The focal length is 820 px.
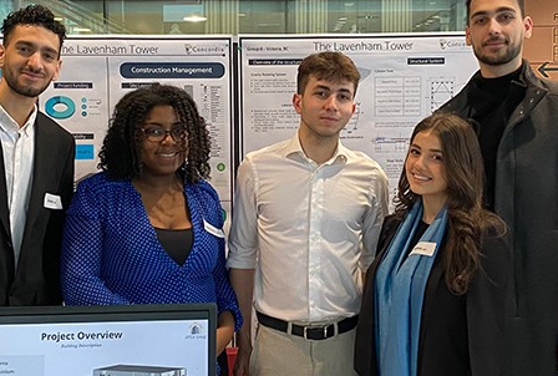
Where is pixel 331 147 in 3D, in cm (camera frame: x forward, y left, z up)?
(252, -16, 12)

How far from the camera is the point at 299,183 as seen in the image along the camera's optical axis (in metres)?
2.49

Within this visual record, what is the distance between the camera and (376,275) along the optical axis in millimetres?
2181

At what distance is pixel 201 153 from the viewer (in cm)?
251

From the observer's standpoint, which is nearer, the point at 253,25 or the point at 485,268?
the point at 485,268

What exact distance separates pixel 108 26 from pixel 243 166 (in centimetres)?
181

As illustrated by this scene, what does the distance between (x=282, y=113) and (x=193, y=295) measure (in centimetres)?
143

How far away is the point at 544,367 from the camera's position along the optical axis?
221 centimetres

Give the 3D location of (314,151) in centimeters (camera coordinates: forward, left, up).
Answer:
(251, -11, 11)

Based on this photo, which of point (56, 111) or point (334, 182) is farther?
point (56, 111)

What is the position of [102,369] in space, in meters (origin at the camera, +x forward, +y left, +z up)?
(1.50, 0.32, -0.33)

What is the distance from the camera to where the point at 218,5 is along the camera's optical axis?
4066mm

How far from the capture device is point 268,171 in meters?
2.54

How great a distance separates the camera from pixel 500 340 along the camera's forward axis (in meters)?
1.98

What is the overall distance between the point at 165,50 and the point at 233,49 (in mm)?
292

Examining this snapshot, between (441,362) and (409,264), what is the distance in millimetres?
269

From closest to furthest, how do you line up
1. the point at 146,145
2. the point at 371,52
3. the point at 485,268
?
the point at 485,268 → the point at 146,145 → the point at 371,52

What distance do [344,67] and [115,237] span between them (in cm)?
82

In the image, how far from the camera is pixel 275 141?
143 inches

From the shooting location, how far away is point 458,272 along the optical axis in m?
2.00

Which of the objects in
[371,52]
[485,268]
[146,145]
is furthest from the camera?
[371,52]

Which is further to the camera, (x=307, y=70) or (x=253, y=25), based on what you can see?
(x=253, y=25)

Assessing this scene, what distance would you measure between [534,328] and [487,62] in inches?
30.5
